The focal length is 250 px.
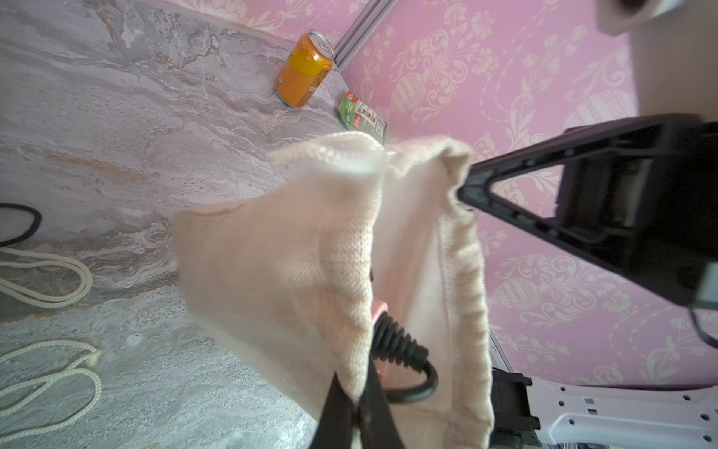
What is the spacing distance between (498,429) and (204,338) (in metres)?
0.39

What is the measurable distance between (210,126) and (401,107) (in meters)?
0.49

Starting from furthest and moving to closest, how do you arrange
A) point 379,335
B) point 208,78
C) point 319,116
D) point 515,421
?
point 319,116
point 208,78
point 515,421
point 379,335

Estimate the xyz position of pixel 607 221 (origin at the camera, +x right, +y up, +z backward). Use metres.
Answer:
(0.120, 0.000, -0.120)

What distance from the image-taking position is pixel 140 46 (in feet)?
1.07

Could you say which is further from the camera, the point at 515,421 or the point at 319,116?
the point at 319,116

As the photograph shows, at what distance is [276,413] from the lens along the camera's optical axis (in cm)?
27.4

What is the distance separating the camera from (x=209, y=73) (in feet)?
1.26

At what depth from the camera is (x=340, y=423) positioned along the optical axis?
63 millimetres

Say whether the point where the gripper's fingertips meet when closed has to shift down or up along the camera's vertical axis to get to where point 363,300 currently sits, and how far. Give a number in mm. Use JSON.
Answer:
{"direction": "up", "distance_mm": 28}

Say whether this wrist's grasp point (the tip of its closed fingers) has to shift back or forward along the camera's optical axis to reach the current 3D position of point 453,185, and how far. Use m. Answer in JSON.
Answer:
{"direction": "forward", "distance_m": 0.038}

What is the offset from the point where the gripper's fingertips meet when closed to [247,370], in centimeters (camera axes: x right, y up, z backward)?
(-11.7, -10.0, -17.5)

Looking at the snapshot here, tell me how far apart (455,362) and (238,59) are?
1.700 ft

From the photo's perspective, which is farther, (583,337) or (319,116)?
(583,337)

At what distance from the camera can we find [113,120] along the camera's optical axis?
273mm

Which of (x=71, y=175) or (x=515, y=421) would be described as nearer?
(x=71, y=175)

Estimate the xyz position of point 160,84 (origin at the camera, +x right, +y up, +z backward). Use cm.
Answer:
(-25.3, 16.5, -32.6)

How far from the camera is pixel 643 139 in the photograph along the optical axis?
107 millimetres

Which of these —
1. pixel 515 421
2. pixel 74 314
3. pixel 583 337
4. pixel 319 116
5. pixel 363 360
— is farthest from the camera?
pixel 583 337

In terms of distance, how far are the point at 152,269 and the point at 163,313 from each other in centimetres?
4.2

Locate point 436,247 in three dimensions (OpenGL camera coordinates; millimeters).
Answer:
(46, -15, -145)

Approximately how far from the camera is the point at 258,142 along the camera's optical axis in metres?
0.40

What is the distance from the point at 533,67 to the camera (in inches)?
19.95

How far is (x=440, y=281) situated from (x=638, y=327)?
673mm

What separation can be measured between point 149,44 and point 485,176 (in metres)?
0.45

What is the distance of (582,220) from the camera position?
129 mm

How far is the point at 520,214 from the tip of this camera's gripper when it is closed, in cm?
10.4
